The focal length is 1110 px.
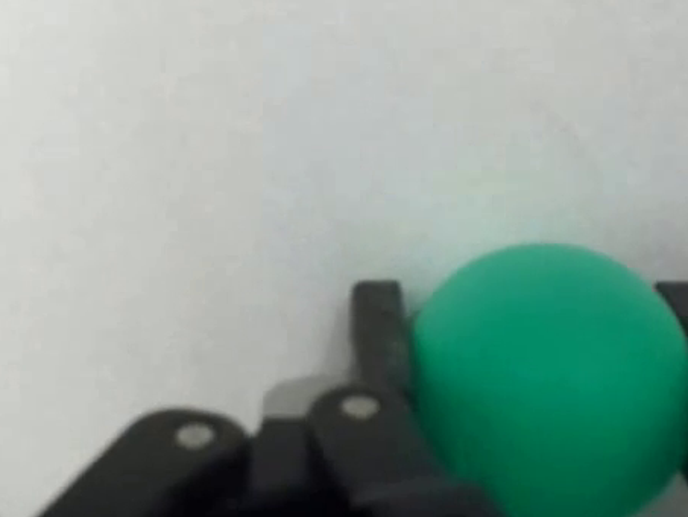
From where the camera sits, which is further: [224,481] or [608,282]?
[608,282]

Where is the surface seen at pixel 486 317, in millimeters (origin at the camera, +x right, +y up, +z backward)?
(18, -7, -144)

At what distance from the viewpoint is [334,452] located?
4.69 inches

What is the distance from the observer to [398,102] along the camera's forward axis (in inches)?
6.79

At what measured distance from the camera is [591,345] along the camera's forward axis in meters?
0.14

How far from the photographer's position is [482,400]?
0.14 meters

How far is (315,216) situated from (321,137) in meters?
0.01

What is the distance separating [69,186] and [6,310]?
0.02 metres

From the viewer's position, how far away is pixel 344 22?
0.17 metres

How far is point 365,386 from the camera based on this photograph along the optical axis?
0.430ft

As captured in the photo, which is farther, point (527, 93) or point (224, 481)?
point (527, 93)

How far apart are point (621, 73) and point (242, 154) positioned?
6.0 centimetres

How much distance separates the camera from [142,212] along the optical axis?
174 mm

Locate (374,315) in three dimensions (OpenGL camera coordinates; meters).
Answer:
(0.004, -0.008, -0.153)

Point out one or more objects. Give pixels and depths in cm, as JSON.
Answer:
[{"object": "smooth green ball", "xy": [555, 388], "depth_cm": 13.8}, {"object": "flat white plate", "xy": [192, 8], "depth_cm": 17.1}]

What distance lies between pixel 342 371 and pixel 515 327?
4.2 cm

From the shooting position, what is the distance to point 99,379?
17.6 cm

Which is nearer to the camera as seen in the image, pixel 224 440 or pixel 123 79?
pixel 224 440
